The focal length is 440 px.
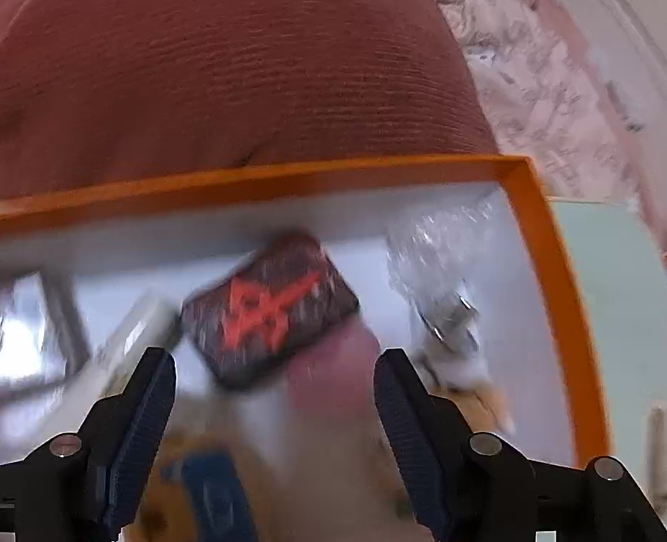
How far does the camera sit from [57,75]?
0.13 meters

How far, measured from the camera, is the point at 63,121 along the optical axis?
5.49 inches

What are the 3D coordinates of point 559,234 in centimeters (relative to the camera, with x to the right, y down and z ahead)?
(7.9, -1.1, 13.9)

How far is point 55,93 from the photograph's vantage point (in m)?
0.13

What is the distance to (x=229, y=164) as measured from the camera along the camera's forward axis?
0.16 metres

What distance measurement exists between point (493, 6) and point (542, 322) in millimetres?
387

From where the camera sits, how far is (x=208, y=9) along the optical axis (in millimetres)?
143

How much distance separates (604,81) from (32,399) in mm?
789

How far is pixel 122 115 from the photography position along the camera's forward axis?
14.5cm

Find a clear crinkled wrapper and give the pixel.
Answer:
(440, 243)

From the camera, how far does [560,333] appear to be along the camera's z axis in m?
0.14

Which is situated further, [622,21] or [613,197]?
[622,21]

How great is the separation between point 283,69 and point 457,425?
5.36 inches

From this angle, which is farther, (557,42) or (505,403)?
(557,42)

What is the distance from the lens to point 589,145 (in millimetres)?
401

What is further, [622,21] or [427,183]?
[622,21]

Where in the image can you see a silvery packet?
(8, 337)

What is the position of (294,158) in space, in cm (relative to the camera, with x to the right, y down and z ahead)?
(-1.4, -4.3, 16.6)

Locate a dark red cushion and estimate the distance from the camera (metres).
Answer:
(188, 52), 0.143 metres

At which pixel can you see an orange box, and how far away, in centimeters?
[537, 225], 14.7 centimeters

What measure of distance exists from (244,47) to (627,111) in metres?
0.69
